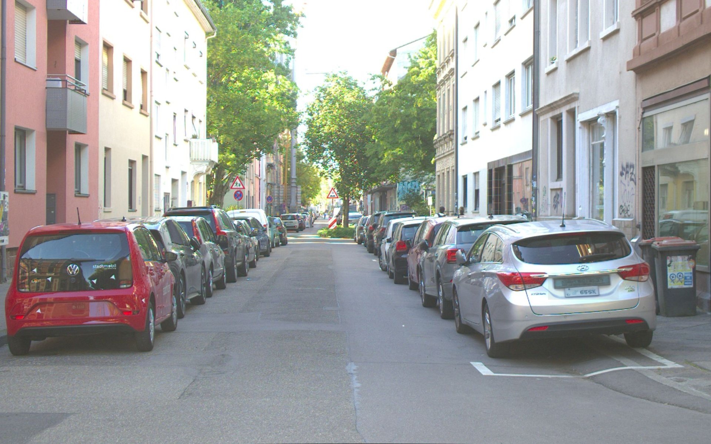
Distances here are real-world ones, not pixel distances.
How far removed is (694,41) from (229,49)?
5376cm

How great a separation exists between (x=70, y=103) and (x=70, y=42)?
109 inches

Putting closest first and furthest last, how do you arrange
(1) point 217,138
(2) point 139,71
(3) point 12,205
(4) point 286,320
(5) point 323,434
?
(5) point 323,434 → (4) point 286,320 → (3) point 12,205 → (2) point 139,71 → (1) point 217,138

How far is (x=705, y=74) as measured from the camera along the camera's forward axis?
18918 millimetres

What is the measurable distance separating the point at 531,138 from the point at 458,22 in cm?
2324

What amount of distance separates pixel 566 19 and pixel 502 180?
40.3 feet

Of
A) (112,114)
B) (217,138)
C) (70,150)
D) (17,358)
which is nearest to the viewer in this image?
(17,358)

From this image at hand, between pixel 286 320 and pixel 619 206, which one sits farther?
pixel 619 206

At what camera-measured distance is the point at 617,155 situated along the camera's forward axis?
982 inches

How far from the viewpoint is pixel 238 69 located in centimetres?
7735

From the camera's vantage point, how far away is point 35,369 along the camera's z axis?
12812 mm

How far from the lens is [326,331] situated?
16590 mm

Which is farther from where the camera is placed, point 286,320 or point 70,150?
point 70,150

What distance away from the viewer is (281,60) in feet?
237

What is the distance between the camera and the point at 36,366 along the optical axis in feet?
42.9

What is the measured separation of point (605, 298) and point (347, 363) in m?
2.76

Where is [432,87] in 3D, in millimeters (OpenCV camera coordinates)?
(4413, -7204, 70808)

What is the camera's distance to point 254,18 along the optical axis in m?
76.8

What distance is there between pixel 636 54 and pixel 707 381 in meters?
12.6

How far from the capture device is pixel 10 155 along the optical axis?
984 inches

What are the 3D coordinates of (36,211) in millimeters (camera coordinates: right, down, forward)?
(-6802, -128, 27237)

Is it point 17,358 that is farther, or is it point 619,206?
point 619,206

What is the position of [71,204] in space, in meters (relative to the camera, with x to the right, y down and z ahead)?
(-6.99, -0.33, 31.47)
